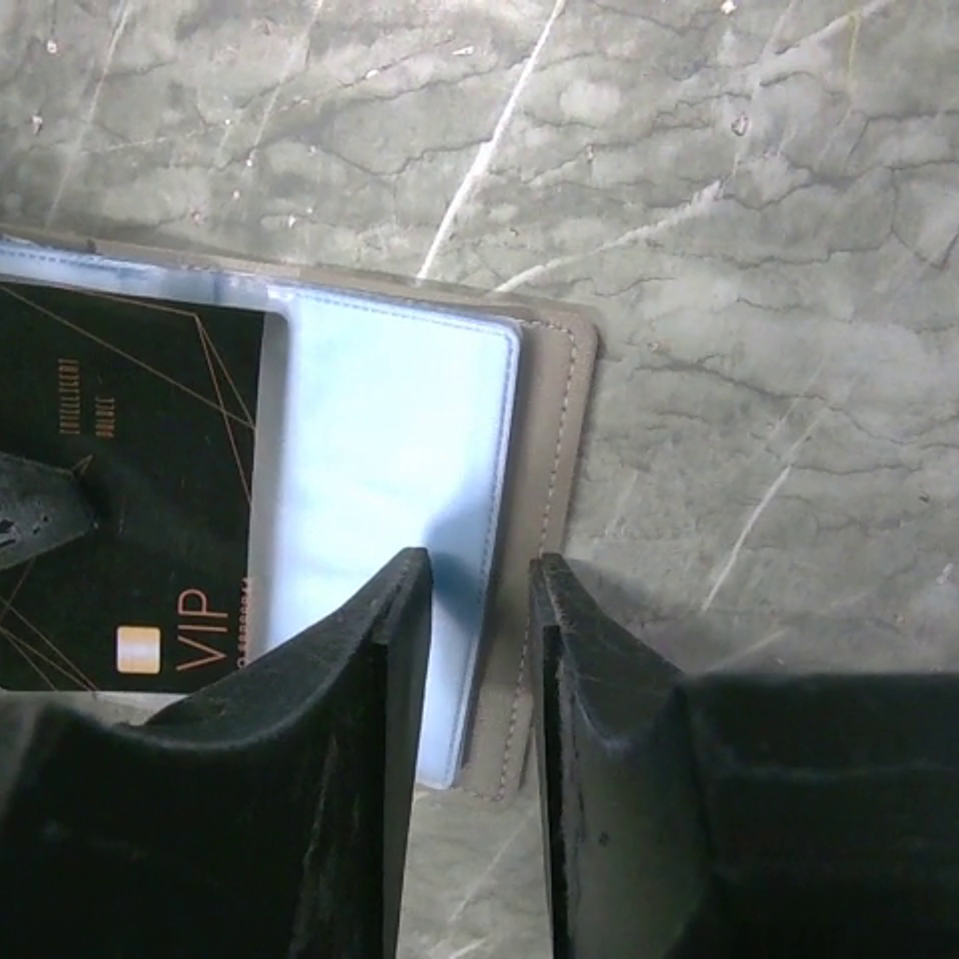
Should someone behind the camera, looking the same way, grab the dark card near (124, 390) with their right or left hand if they want to reach across their body?
right

From the middle of the image, which direction, left or right, should a sideways sweep go so that it reaches the border having never met the dark card near (124, 390)?
right

